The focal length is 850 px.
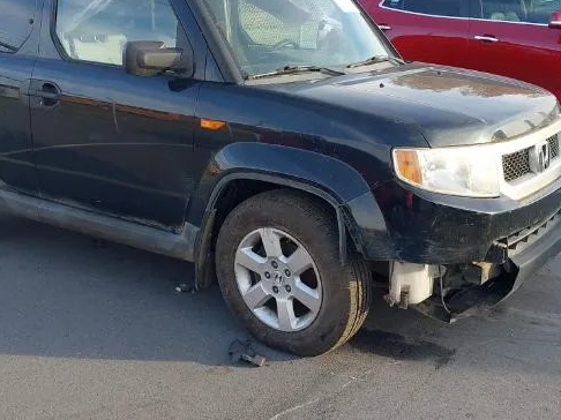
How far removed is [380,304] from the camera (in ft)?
15.7

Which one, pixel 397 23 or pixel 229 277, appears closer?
pixel 229 277

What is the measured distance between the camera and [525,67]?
8529mm

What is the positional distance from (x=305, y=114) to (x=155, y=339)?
1.41 meters

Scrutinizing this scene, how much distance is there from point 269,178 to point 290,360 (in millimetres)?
890

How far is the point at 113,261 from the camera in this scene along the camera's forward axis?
5.45 metres

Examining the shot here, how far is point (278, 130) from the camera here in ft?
12.9

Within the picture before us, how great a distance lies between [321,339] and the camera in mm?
4059

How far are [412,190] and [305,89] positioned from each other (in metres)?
0.78

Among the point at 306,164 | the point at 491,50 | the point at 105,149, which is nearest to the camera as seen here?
the point at 306,164

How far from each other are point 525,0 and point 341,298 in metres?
5.72

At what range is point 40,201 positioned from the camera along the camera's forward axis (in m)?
5.01

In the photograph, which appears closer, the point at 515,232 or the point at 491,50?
the point at 515,232

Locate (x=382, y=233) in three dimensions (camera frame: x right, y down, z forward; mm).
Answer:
(443, 102, 3762)

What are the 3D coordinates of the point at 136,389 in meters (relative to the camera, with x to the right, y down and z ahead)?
(-0.65, 0.81, 3.86)

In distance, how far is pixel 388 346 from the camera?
14.1ft

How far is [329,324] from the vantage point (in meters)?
4.02

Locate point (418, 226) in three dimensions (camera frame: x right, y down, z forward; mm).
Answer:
(592, 70, 3724)

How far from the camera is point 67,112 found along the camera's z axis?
4687 millimetres

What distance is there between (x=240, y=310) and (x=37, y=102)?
172 cm

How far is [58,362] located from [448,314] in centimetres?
188

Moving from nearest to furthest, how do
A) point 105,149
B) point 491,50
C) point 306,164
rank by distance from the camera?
1. point 306,164
2. point 105,149
3. point 491,50

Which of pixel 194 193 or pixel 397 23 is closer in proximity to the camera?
pixel 194 193
